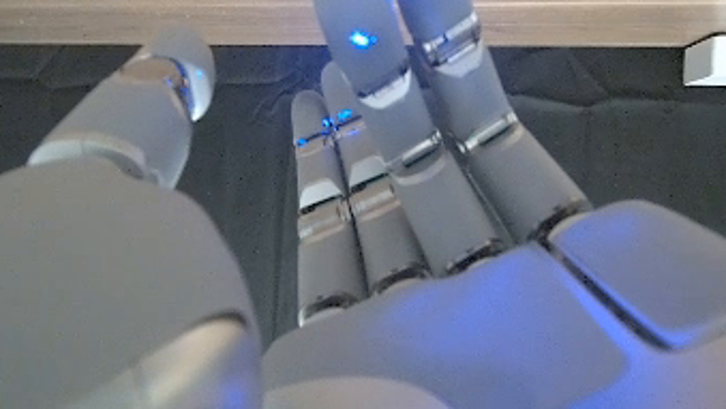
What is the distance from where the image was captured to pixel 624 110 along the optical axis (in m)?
0.587

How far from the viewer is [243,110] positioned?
26.99 inches

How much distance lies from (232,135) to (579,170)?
18.71 inches

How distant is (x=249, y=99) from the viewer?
0.683 m

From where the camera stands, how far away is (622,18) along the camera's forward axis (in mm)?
471

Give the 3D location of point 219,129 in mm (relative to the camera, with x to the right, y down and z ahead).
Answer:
(-204, -101, 695)

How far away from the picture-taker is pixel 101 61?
2.337 feet

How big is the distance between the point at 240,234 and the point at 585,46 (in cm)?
52.4

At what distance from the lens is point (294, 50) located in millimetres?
663

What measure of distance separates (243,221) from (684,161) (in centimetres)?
58.8

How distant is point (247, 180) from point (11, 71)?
1.350ft

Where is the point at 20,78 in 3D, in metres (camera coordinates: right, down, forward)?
(-0.522, -0.180, 0.753)

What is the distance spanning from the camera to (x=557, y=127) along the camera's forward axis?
603 mm

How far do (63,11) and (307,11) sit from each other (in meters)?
0.287

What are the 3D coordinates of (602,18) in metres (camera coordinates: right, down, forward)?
(0.250, -0.178, 0.474)

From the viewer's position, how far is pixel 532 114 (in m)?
0.609

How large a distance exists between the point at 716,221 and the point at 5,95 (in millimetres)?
1019

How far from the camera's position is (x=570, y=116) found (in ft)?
1.968
